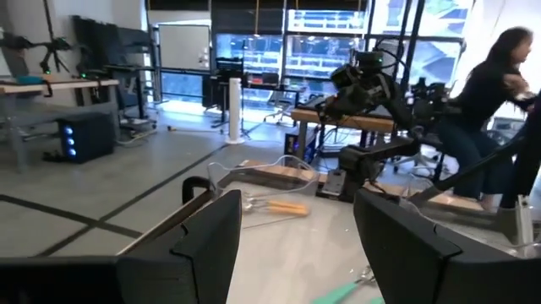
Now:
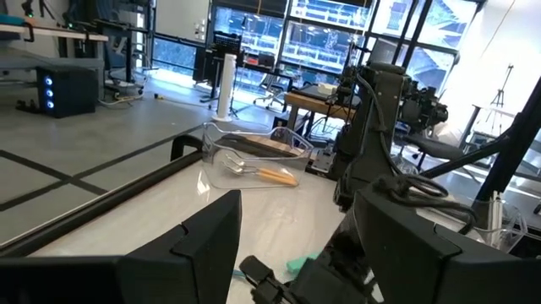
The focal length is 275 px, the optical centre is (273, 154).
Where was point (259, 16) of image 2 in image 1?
[258, 35]
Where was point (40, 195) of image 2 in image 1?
[70, 242]
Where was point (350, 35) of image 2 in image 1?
[351, 38]
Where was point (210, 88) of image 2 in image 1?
[219, 112]
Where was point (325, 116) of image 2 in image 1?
[335, 127]
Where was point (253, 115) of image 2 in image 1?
[264, 133]
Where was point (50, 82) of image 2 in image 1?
[70, 131]
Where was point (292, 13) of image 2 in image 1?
[289, 28]
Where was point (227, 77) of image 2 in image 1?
[234, 100]
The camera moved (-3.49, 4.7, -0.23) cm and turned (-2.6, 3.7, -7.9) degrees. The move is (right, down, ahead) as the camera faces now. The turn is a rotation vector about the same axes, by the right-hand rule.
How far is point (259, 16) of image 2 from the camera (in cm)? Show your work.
Same point in image 1: (258, 35)
Lens distortion: small
Corrected for the turn = (258, 35) rotated by (2.6, -3.7, 7.9) degrees = (257, 17)
Shift in x = 257 - 259 = -2 px, too small to triangulate
Depth ~ 437.6 cm
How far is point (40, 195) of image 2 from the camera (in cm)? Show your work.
Same point in image 1: (70, 242)
Lens distortion: small
Corrected for the turn = (70, 242) rotated by (2.6, -3.7, 7.9) degrees = (34, 202)
Shift in y = 202 - 195 = 7 px, too small to triangulate
Depth ~ 167.6 cm
